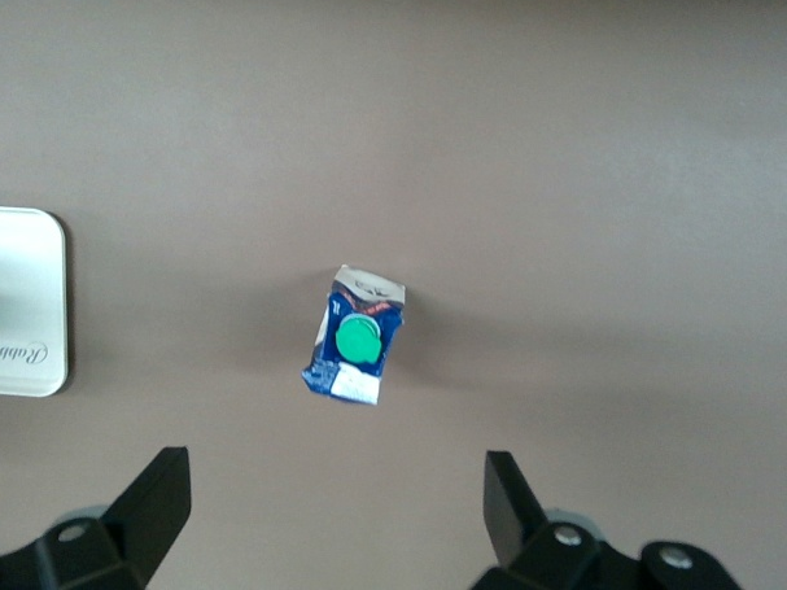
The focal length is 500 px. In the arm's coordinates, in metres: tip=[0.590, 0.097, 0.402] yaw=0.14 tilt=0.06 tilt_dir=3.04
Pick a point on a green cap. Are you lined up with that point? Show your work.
Green cap: at (359, 333)
Spot straight below the gripper: (373, 333)
Error right in the image ≈ -0.010 m
Error up in the image ≈ -0.001 m
Image right, in the arm's axes = (cos(yaw), sin(yaw)) = (cos(0.14), sin(0.14)) = (0.990, 0.140)
Image up, in the arm's axes = (-sin(yaw), cos(yaw)) = (-0.140, 0.990)
Move = error right · image right + error up · image up = -0.010 · (0.990, 0.140) + (-0.001) · (-0.140, 0.990) = (-0.010, -0.002) m
Target = tip + move = (0.590, 0.097) + (-0.010, -0.002) = (0.580, 0.095) m
Distance to move = √((-0.010)² + (-0.002)²) = 0.010 m
Lined up (within 0.02 m)? 0.010 < 0.02, so yes
